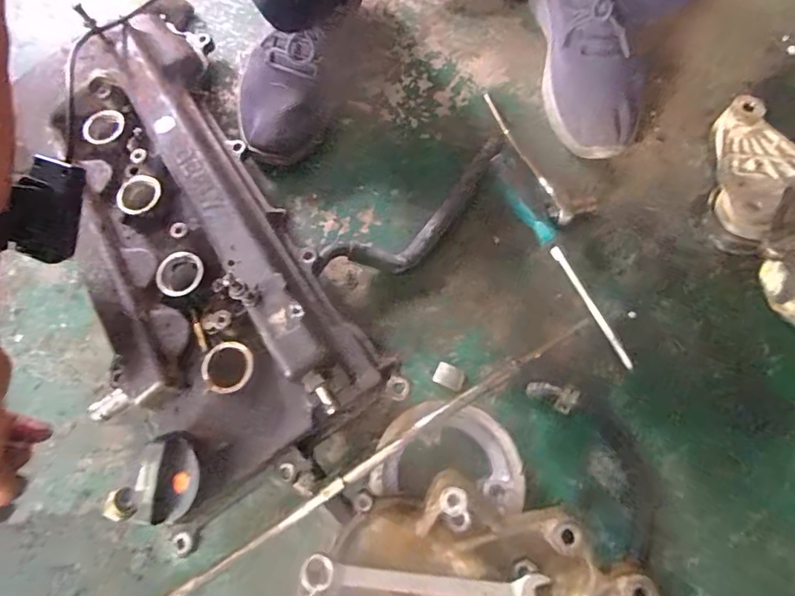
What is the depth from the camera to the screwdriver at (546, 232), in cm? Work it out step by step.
Edges: (495, 170), (633, 366)
Actual size across the view ≈ 22.9 cm
Size in pixels = sqrt((633 - 495)^2 + (366 - 170)^2) = 240 px
Focal length ≈ 500 px
Depth = focal length * actual size / size in pixels = 500 * 22.9 / 240 = 47.7 cm
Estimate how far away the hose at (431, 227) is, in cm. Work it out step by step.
Edges: (313, 272), (503, 147)
Actual size across the view ≈ 22.4 cm
Size in pixels = sqrt((503 - 313)^2 + (272 - 147)^2) = 227 px
Depth = focal length * actual size / size in pixels = 500 * 22.4 / 227 = 49.3 cm
